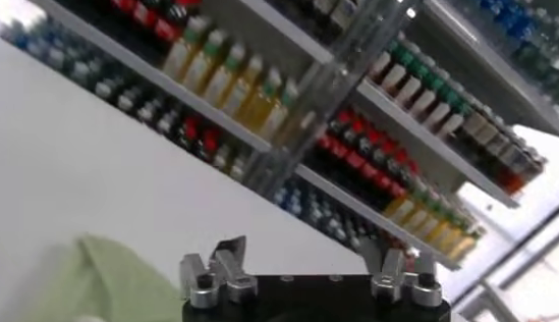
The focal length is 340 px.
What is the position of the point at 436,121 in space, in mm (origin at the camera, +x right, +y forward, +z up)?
(571, 1200, 142)

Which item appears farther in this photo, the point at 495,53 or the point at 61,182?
the point at 495,53

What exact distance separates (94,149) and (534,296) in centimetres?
291.3

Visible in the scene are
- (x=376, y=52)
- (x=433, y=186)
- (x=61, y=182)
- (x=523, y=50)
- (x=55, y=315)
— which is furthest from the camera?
(x=433, y=186)

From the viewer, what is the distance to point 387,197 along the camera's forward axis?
1.29 metres

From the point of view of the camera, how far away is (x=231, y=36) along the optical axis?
110.9 cm

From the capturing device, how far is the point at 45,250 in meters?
0.31

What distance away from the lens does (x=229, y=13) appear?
126.3 centimetres

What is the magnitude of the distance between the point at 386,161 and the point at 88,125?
1008mm

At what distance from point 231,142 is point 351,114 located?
19.43 inches

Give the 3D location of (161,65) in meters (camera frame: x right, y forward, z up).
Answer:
(-0.371, 1.057, 0.299)

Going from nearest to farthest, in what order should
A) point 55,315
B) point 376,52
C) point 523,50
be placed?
point 55,315 < point 376,52 < point 523,50

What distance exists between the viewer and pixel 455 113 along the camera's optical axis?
3.933ft

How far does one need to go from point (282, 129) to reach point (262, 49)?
0.41 metres

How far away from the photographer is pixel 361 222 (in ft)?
5.07

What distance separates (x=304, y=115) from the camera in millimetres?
1040

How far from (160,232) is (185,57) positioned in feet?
2.47

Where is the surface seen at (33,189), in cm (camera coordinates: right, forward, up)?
(-26.0, 35.5, -2.9)

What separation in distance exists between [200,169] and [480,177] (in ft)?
3.69

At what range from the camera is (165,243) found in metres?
0.41

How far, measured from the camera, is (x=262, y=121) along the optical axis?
1138 mm

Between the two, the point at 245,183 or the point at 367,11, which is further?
the point at 245,183
